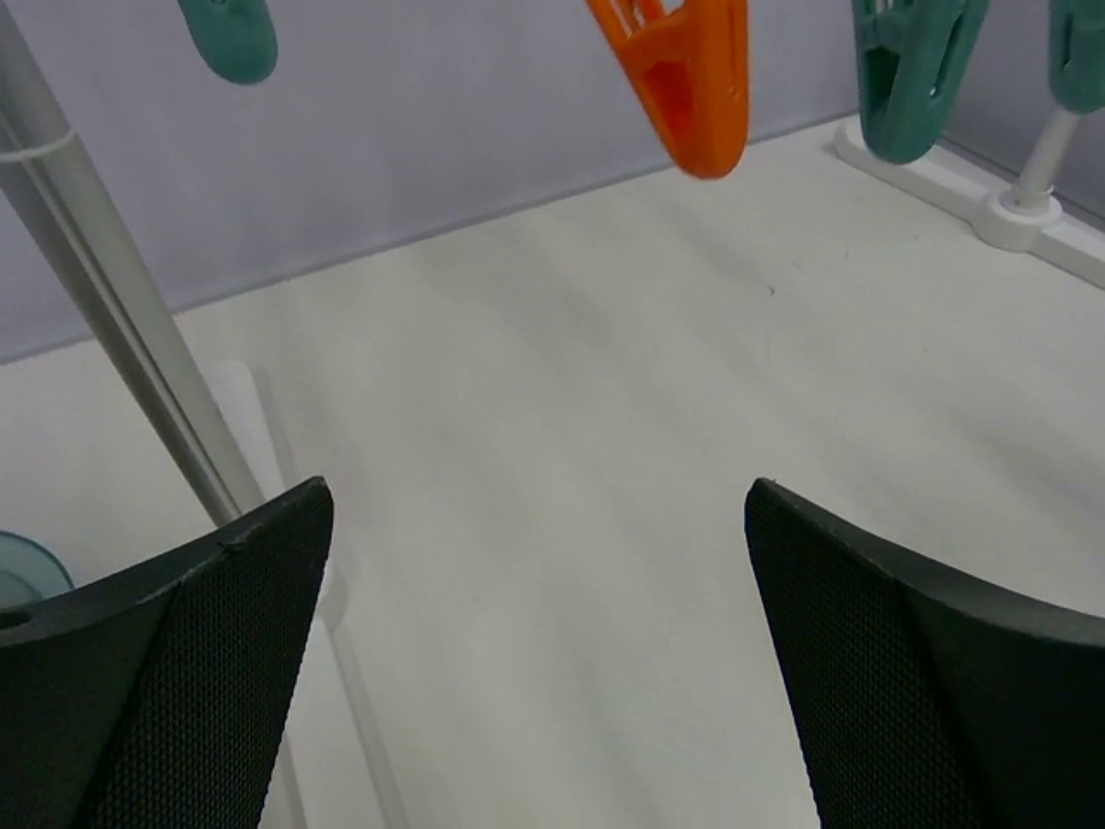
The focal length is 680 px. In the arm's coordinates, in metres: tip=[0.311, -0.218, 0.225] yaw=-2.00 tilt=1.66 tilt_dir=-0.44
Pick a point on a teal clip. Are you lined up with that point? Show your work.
Teal clip: at (915, 44)
Where the gripper would land if it went straight down: (566, 790)
Error right in the picture ≈ 0.087 m
Error up in the picture ≈ 0.071 m
Picture right, in the arm's axes = (cos(yaw), sin(yaw)) = (cos(-2.00), sin(-2.00)) = (-0.416, -0.909)
Picture up, in the arm's axes = (-sin(yaw), cos(yaw)) = (0.909, -0.416)
Move = error right · picture right + error up · picture up = 0.087 · (-0.416, -0.909) + 0.071 · (0.909, -0.416) = (0.028, -0.109) m
New position = tip + move = (0.311, -0.218) + (0.028, -0.109) = (0.339, -0.327) m
Length of the move = √(0.028² + (-0.109)²) = 0.113 m
Lined up (within 0.02 m)? 0.113 ≥ 0.02, so no
